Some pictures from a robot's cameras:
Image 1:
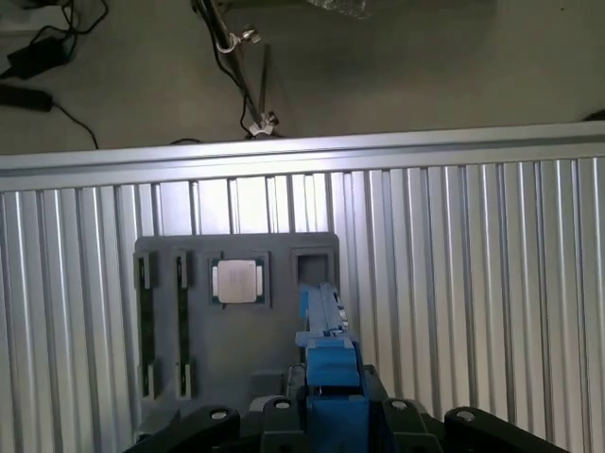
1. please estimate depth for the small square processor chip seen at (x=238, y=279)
14.2 inches
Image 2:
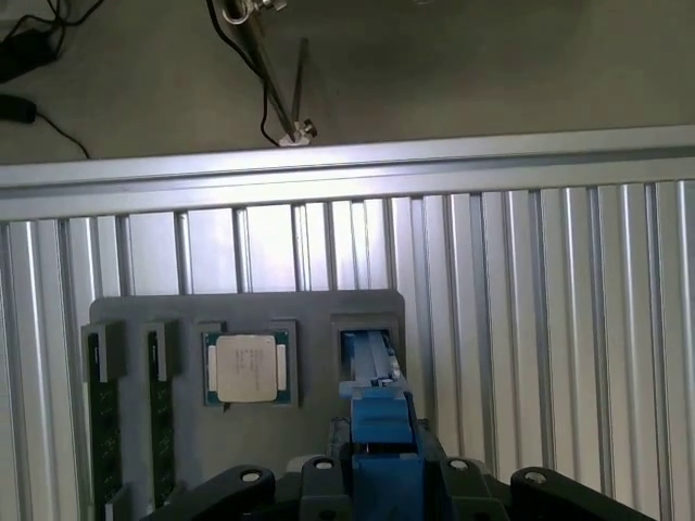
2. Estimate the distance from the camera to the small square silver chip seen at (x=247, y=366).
10.4 inches
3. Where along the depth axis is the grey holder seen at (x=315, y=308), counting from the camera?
10.9 inches
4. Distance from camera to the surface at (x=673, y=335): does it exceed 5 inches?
Yep
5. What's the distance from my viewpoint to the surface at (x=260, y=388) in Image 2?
10.4 inches
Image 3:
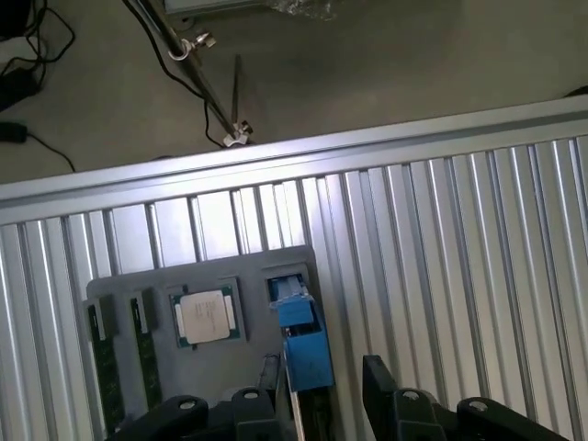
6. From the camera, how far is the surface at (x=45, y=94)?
47.5 inches
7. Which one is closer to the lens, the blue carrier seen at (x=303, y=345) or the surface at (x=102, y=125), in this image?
The blue carrier seen at (x=303, y=345)
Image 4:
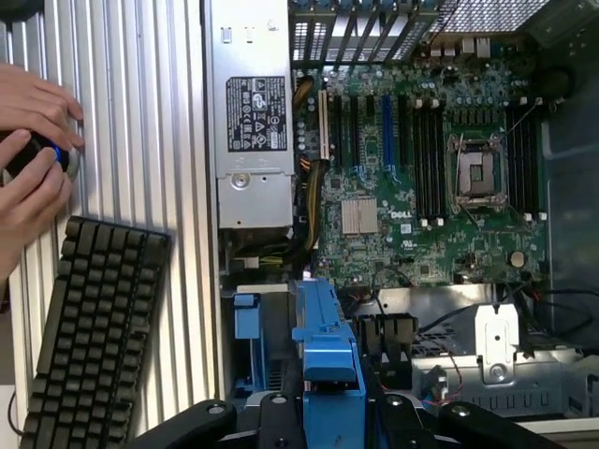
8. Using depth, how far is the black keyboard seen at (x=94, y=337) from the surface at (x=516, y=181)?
22.3 inches
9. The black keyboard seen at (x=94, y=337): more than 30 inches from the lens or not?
Nope
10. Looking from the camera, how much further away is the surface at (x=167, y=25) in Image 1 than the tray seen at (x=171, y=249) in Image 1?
34.6 inches
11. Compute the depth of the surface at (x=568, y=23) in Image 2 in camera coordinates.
45.6 inches
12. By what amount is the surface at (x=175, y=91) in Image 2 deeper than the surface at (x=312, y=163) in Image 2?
34.1 inches
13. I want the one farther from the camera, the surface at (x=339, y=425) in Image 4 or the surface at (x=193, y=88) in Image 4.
The surface at (x=193, y=88) in Image 4
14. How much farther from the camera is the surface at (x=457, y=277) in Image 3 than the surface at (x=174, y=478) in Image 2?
2.1 inches
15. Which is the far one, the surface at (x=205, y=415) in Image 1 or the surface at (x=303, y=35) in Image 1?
The surface at (x=303, y=35) in Image 1
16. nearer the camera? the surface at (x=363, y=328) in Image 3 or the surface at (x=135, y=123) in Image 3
The surface at (x=363, y=328) in Image 3
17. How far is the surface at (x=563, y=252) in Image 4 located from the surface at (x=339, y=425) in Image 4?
18.4 inches
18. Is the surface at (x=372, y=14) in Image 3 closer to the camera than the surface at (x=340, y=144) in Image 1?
Nope
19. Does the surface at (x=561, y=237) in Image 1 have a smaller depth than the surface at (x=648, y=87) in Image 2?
Yep
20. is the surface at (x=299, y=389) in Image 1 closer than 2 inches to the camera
Nope
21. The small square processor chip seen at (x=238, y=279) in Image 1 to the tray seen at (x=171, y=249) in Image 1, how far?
3.0 inches
